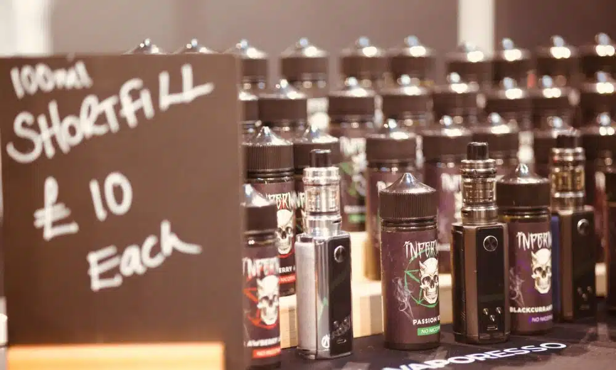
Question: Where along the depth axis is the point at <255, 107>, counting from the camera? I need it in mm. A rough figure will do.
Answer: about 1113mm

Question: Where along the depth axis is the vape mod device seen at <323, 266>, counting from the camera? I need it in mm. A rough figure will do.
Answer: about 1001mm

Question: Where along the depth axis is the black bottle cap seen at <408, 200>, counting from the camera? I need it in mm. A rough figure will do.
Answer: about 1010mm

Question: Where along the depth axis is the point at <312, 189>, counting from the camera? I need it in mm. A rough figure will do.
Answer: about 1000mm

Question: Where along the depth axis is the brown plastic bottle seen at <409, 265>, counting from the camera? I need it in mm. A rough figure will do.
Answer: about 1018mm

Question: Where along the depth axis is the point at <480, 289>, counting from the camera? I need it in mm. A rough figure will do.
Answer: about 1036mm

